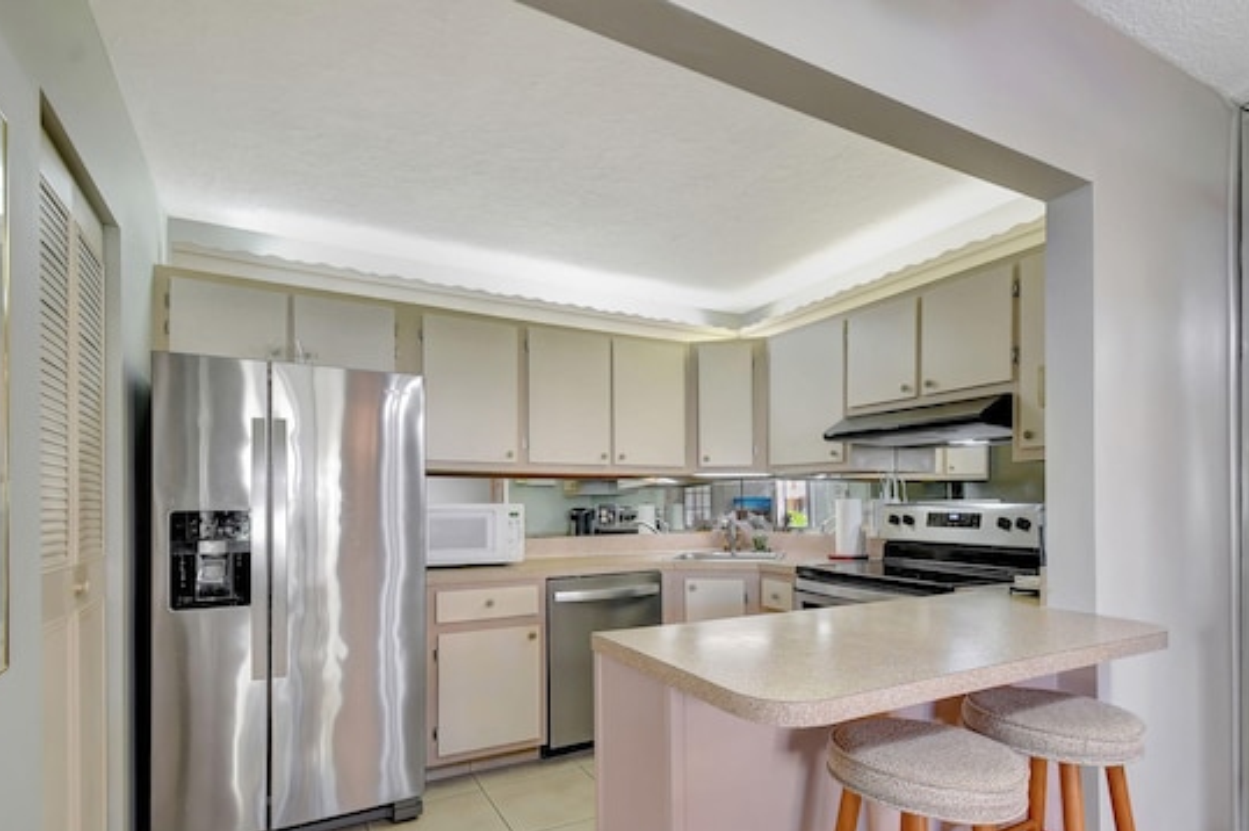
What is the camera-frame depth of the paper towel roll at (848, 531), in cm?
335.0
